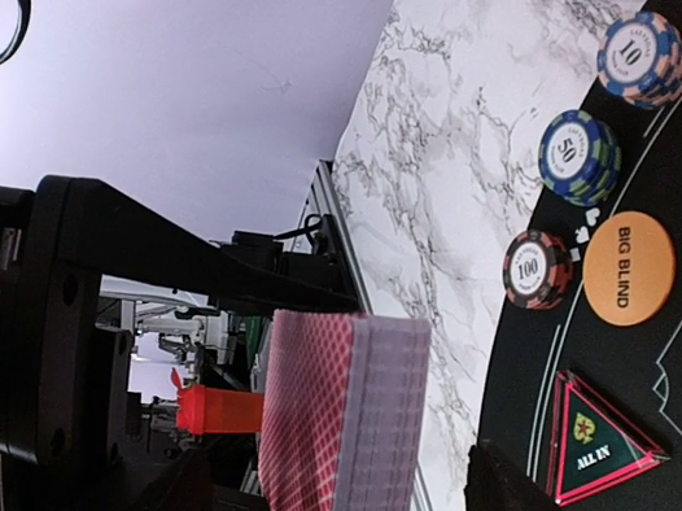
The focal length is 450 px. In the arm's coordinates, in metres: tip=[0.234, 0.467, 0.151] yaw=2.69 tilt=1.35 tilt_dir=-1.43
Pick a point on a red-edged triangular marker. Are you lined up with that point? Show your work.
Red-edged triangular marker: pixel (600, 450)
Going straight down, the gripper lands at: (340, 469)
Error right in the image ≈ -0.025 m (as if seen from straight overhead; perspective puts the point's pixel right of the landing spot)
Error up in the image ≈ -0.006 m (as if seen from straight overhead; perspective puts the point's pixel above the landing spot)
Image right, in the arm's axes = (cos(yaw), sin(yaw)) = (cos(2.69), sin(2.69)) = (-0.900, 0.436)
Image up, in the arm's axes = (-sin(yaw), cos(yaw)) = (-0.436, -0.900)
Move = error right * image right + error up * image up = -0.025 * (-0.900, 0.436) + (-0.006) * (-0.436, -0.900) = (0.025, -0.005) m
New position = tip + move = (0.234, 0.467) + (0.025, -0.005) = (0.259, 0.462) m
Length of the move = sqrt(0.025^2 + (-0.005)^2) = 0.025 m
Lined up (within 0.02 m)? 0.025 >= 0.02, so no
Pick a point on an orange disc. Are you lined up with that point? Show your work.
Orange disc: pixel (629, 256)
Going straight down, the gripper lands at: (340, 469)
Error right in the image ≈ 0.009 m
Error up in the image ≈ 0.071 m
Image right, in the arm's axes = (cos(yaw), sin(yaw)) = (cos(2.69), sin(2.69)) = (-0.900, 0.436)
Image up, in the arm's axes = (-sin(yaw), cos(yaw)) = (-0.436, -0.900)
Move = error right * image right + error up * image up = 0.009 * (-0.900, 0.436) + 0.071 * (-0.436, -0.900) = (-0.039, -0.060) m
New position = tip + move = (0.234, 0.467) + (-0.039, -0.060) = (0.195, 0.407) m
Length of the move = sqrt((-0.039)^2 + (-0.060)^2) = 0.072 m
Lined up (within 0.02 m)? 0.072 >= 0.02, so no
